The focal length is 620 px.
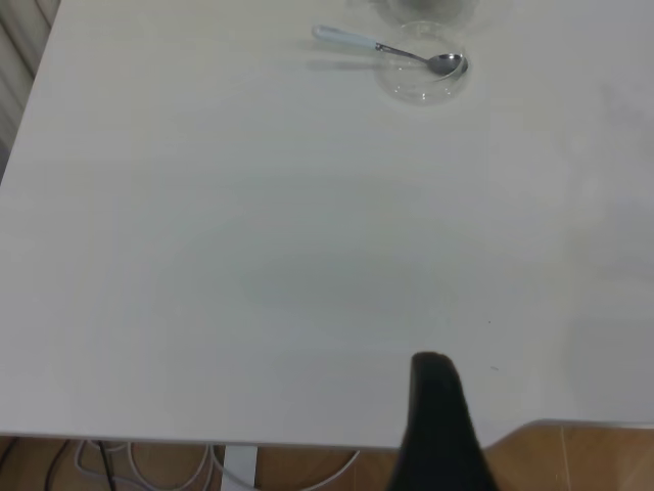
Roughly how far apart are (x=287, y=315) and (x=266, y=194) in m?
0.11

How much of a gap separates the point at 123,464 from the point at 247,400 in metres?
0.96

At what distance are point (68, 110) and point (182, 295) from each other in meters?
0.22

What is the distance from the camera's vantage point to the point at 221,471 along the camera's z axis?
1.28m

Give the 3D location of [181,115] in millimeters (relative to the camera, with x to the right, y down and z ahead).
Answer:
(-139, -126, 574)

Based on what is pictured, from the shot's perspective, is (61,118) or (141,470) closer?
(61,118)

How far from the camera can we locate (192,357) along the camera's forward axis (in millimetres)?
478

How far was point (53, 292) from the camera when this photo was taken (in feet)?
1.64

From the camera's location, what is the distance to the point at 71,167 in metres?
0.55

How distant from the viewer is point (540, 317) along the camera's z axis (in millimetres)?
489

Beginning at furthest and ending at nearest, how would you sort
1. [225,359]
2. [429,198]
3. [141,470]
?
[141,470] > [429,198] > [225,359]

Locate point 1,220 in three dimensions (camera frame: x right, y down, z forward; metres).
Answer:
(-0.278, -0.027, 0.528)

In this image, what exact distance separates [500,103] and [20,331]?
44.9cm

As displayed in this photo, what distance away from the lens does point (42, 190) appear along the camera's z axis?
541 mm

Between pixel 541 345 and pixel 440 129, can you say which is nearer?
pixel 541 345

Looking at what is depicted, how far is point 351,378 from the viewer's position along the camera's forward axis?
47.0 centimetres

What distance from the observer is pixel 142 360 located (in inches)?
18.78

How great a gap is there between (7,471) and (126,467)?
0.24 m

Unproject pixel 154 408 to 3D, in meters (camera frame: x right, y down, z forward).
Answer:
(-0.131, 0.114, 0.462)

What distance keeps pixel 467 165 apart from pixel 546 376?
19.2cm

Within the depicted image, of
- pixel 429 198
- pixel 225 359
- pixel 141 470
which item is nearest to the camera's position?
pixel 225 359

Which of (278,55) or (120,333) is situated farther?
(278,55)

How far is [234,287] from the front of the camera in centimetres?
50.2
